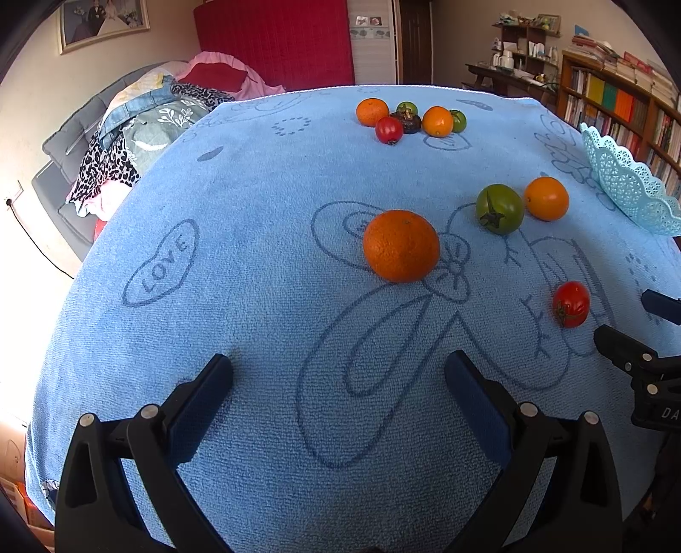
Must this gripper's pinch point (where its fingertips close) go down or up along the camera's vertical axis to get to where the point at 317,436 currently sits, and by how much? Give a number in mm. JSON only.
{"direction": "down", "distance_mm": 29}

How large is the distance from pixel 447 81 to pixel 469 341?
507.0 cm

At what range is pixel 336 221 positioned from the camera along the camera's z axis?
0.555 ft

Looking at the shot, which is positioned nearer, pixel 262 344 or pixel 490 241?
pixel 262 344

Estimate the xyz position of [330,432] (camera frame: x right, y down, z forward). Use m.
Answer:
(-0.003, 0.062, 0.095)

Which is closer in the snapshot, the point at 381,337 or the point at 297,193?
the point at 381,337

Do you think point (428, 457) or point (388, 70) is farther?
point (388, 70)

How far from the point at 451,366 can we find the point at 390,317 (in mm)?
40

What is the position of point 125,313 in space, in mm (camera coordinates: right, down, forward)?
(-142, 22, 132)

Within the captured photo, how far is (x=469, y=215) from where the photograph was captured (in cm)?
17.0

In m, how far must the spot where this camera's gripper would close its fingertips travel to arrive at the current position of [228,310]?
0.061

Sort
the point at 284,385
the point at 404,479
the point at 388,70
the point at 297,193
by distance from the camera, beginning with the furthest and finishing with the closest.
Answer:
the point at 388,70, the point at 297,193, the point at 284,385, the point at 404,479

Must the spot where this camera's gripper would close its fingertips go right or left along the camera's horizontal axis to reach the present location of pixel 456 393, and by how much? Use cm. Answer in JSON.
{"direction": "right", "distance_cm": 4.9}

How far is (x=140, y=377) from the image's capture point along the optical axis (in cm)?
10.5

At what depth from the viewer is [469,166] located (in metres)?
0.213

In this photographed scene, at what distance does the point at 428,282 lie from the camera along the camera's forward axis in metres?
0.139

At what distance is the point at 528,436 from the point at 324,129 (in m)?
0.323

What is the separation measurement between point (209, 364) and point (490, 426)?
4.25 inches

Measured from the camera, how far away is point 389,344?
11.8cm

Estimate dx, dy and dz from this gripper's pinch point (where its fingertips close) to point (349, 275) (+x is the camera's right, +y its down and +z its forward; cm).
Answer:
(0.6, -3.8, 1.2)

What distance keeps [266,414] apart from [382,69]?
3.678 metres

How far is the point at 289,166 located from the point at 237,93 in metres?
1.450

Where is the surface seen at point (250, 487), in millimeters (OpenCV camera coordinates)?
(-36, 85, 79)

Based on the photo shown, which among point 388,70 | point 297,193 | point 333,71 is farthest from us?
point 388,70

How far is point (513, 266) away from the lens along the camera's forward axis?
0.141 meters

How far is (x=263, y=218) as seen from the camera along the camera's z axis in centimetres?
17.7

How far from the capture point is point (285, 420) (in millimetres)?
98
